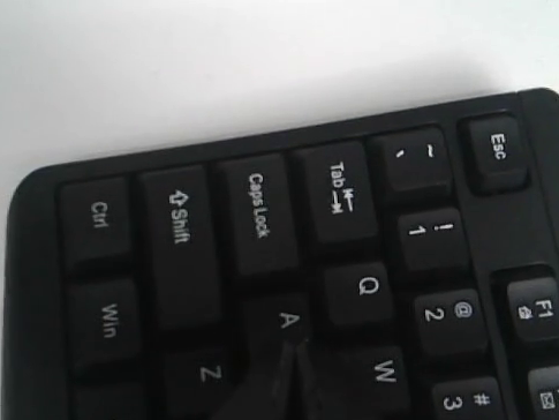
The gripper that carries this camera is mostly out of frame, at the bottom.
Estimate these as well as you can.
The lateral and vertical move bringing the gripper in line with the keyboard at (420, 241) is 2.9 cm right and 3.1 cm up.
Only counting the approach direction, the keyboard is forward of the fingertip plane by 2.1 cm.
